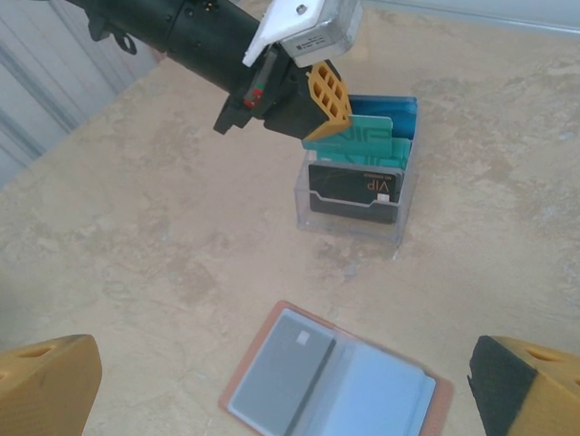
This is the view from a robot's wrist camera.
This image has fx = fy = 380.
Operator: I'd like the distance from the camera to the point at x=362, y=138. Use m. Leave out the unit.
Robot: 0.362
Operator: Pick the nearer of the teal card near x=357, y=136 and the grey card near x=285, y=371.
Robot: grey card
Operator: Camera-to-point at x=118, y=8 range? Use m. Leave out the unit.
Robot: 0.234
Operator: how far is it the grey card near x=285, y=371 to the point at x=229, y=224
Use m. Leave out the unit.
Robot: 0.179
